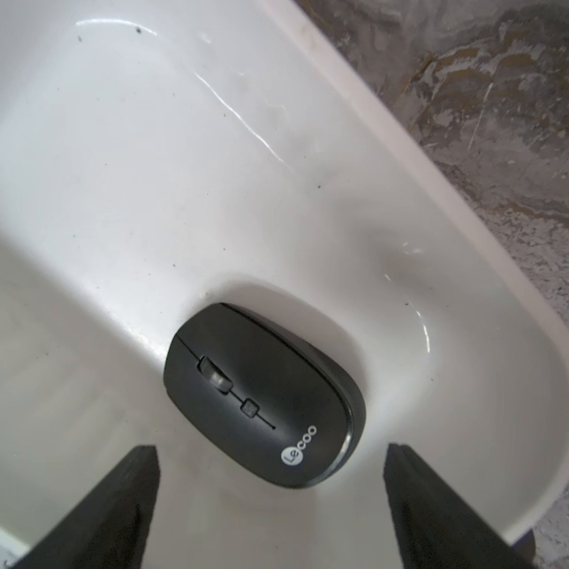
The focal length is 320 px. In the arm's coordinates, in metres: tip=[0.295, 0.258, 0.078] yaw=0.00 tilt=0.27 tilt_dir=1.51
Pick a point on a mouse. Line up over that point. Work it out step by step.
Mouse: pixel (262, 392)
Spot straight below the gripper: (274, 386)
Offset right in the picture ≈ -0.005 m
Offset up in the picture ≈ -0.003 m
Picture right, in the arm's axes = (cos(yaw), sin(yaw)) = (cos(0.00), sin(0.00)) = (1.000, 0.000)
Picture up, in the arm's axes = (-sin(yaw), cos(yaw)) = (0.000, 1.000)
Move = offset right × picture right + offset up × picture up = -0.005 × (1.000, 0.000) + (-0.003) × (0.000, 1.000) = (-0.005, -0.003) m
Target = tip + move = (0.295, 0.258) + (-0.005, -0.003) = (0.290, 0.255) m
Distance to move = √((-0.005)² + (-0.003)²) = 0.006 m
Lined up before moving (within 0.02 m)? 0.006 < 0.02, so yes
